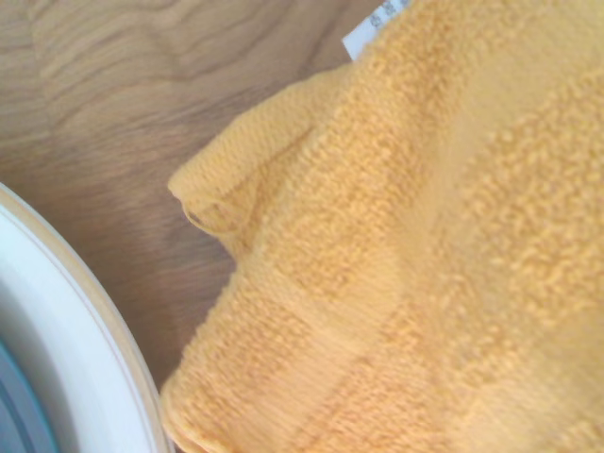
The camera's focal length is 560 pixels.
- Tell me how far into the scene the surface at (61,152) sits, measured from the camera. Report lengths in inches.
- Somewhere near 7.5 inches.
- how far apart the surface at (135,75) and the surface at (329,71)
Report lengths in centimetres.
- Estimated: 6.4 centimetres.
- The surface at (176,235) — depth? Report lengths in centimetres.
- I'd estimate 18.6 centimetres.
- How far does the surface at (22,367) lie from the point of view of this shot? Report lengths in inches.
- 6.7 inches.
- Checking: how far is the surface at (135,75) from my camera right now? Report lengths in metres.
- Its depth is about 0.186 metres.
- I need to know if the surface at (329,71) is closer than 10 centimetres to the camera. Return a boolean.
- False
